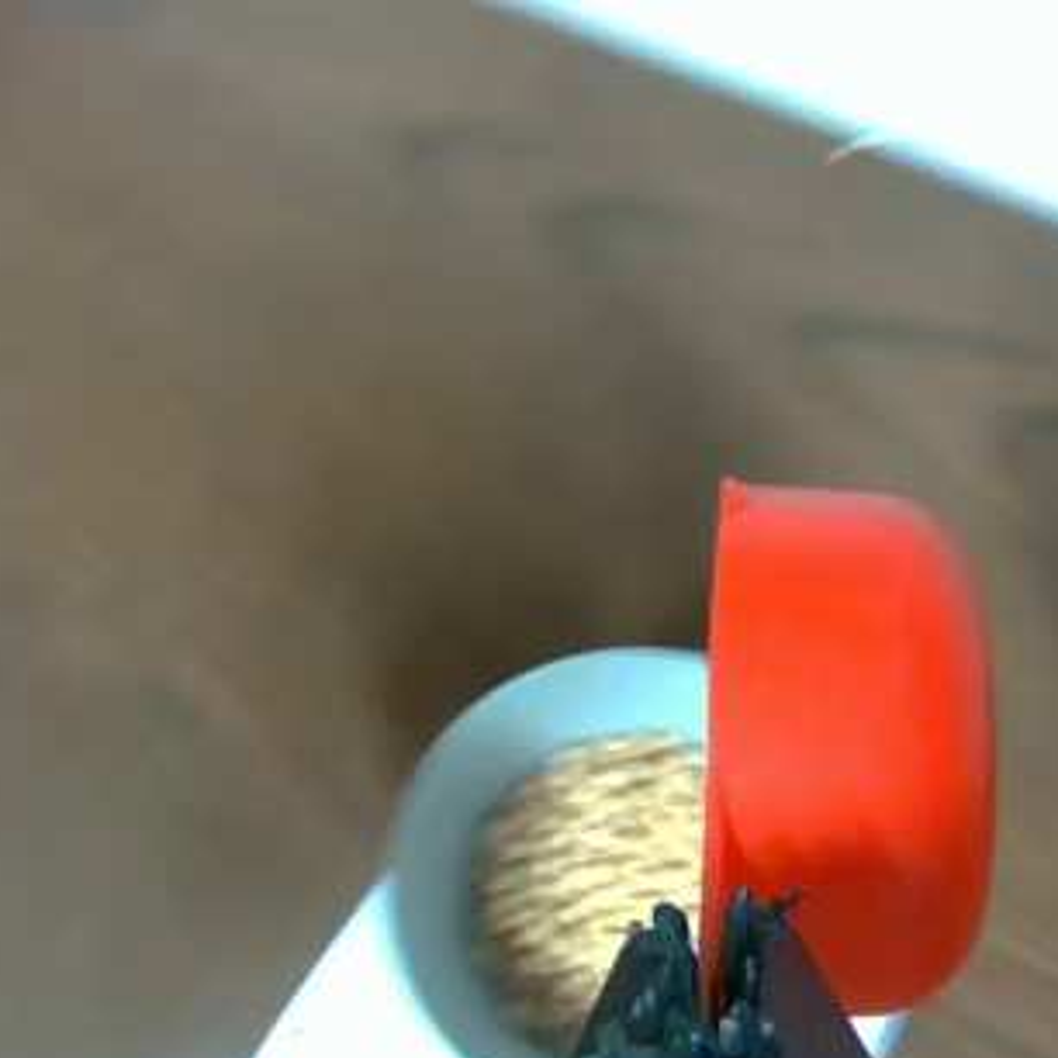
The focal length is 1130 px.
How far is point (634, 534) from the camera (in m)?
0.41
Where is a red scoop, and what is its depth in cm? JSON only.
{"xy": [848, 748], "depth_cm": 10.9}
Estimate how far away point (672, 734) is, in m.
0.33
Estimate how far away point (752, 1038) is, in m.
0.08
